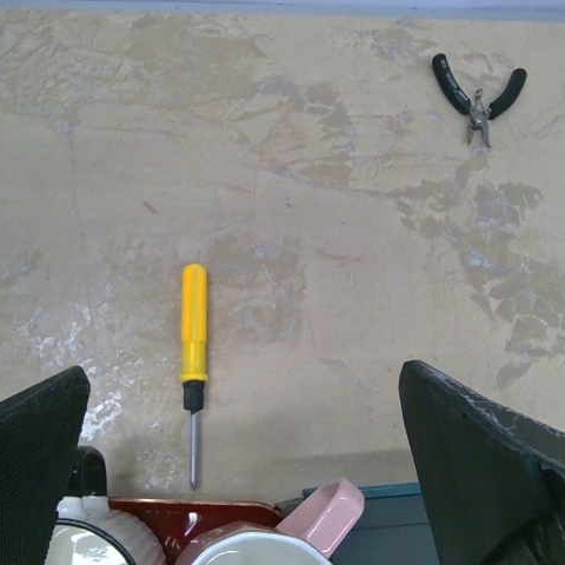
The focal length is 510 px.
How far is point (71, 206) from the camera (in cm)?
37.0
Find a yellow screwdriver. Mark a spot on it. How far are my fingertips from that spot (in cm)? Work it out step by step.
Where the fingertips would meet: at (246, 373), depth: about 14.8 cm
Yellow screwdriver: at (194, 273), depth: about 34.9 cm
Forward = object depth - fingertip depth = 34.9 - 14.8 = 20.1 cm
Right of the fingertips: about -4.7 cm
Down from the fingertips: about -3.4 cm
Straight-line distance = sqrt(forward^2 + right^2 + down^2) = sqrt(20.1^2 + (-4.7)^2 + (-3.4)^2) = 20.9 cm
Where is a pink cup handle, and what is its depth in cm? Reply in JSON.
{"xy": [319, 523], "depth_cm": 23.1}
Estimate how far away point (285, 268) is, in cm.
37.3
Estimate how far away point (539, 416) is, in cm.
35.9
